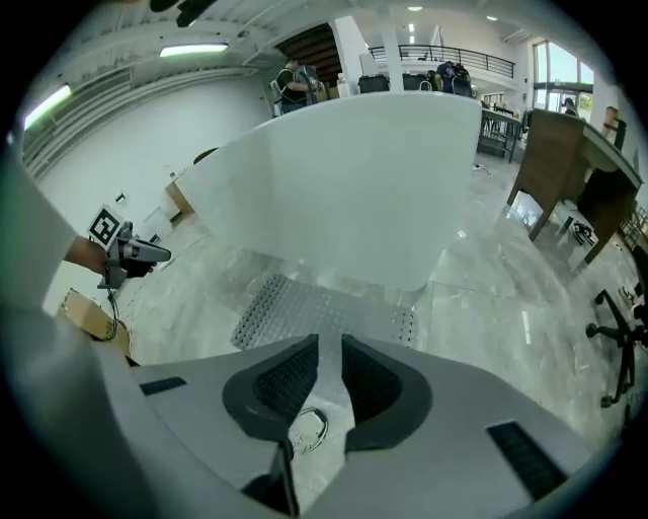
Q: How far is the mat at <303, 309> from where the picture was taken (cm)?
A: About 57.7 centimeters from the camera.
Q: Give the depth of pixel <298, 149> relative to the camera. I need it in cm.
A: About 30.3 centimeters.
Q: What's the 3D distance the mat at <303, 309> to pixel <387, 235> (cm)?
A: Approximately 40.8 centimeters.
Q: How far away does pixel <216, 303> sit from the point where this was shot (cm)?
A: Roughly 68.8 centimeters.
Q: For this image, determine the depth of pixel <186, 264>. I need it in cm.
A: Its depth is about 104.6 centimeters.
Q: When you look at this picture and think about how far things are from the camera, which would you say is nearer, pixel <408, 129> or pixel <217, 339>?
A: Pixel <408, 129>, by the look of it.
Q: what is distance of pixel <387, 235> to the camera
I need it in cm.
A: That's 39.2 centimeters.
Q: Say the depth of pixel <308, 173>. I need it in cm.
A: Approximately 34.5 centimeters.
